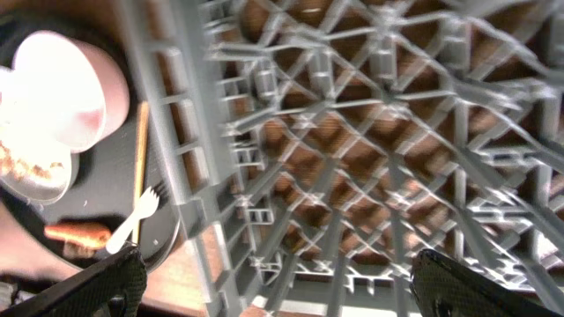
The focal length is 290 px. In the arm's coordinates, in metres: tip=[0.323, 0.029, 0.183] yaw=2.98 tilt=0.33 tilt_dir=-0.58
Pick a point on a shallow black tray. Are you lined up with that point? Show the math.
Shallow black tray: pixel (97, 201)
Going straight down, the gripper lands at: (340, 139)
Error right in the picture: about -0.332 m
Error up in the picture: about -0.117 m
Picture right, in the arm's axes = (cos(yaw), sin(yaw)) = (cos(2.98), sin(2.98)) = (-0.987, 0.161)
Picture up, in the arm's axes = (-sin(yaw), cos(yaw)) = (-0.161, -0.987)
Move = error right * picture right + error up * picture up = -0.332 * (-0.987, 0.161) + (-0.117) * (-0.161, -0.987) = (0.347, 0.062) m
New position = tip + move = (0.323, 0.029) + (0.347, 0.062) = (0.670, 0.091) m
Distance to move = sqrt(0.347^2 + 0.062^2) = 0.352 m
Lined up (within 0.02 m)? 0.352 >= 0.02, so no
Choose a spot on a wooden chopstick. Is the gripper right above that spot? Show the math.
Wooden chopstick: pixel (139, 146)
Going straight down, the gripper lands at: (340, 139)
Error right in the picture: about -0.233 m
Error up in the picture: about -0.026 m
Picture right, in the arm's axes = (cos(yaw), sin(yaw)) = (cos(2.98), sin(2.98)) = (-0.987, 0.161)
Picture up, in the arm's axes = (-sin(yaw), cos(yaw)) = (-0.161, -0.987)
Move = error right * picture right + error up * picture up = -0.233 * (-0.987, 0.161) + (-0.026) * (-0.161, -0.987) = (0.234, -0.012) m
New position = tip + move = (0.323, 0.029) + (0.234, -0.012) = (0.557, 0.017) m
Distance to move = sqrt(0.234^2 + (-0.012)^2) = 0.234 m
Lined up (within 0.02 m)? 0.234 >= 0.02, so no
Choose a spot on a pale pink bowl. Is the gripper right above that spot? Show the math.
Pale pink bowl: pixel (71, 79)
Going straight down, the gripper lands at: (340, 139)
Error right in the picture: about -0.316 m
Error up in the picture: about 0.050 m
Picture right, in the arm's axes = (cos(yaw), sin(yaw)) = (cos(2.98), sin(2.98)) = (-0.987, 0.161)
Picture up, in the arm's axes = (-sin(yaw), cos(yaw)) = (-0.161, -0.987)
Move = error right * picture right + error up * picture up = -0.316 * (-0.987, 0.161) + 0.050 * (-0.161, -0.987) = (0.304, -0.100) m
New position = tip + move = (0.323, 0.029) + (0.304, -0.100) = (0.627, -0.071) m
Distance to move = sqrt(0.304^2 + (-0.100)^2) = 0.320 m
Lined up (within 0.02 m)? 0.320 >= 0.02, so no
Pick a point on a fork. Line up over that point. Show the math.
Fork: pixel (147, 203)
Going straight down, the gripper lands at: (340, 139)
Error right in the picture: about -0.233 m
Error up in the picture: about -0.101 m
Picture right, in the arm's axes = (cos(yaw), sin(yaw)) = (cos(2.98), sin(2.98)) = (-0.987, 0.161)
Picture up, in the arm's axes = (-sin(yaw), cos(yaw)) = (-0.161, -0.987)
Move = error right * picture right + error up * picture up = -0.233 * (-0.987, 0.161) + (-0.101) * (-0.161, -0.987) = (0.246, 0.062) m
New position = tip + move = (0.323, 0.029) + (0.246, 0.062) = (0.569, 0.091) m
Distance to move = sqrt(0.246^2 + 0.062^2) = 0.254 m
Lined up to begin with (within 0.02 m)? 0.254 >= 0.02, so no
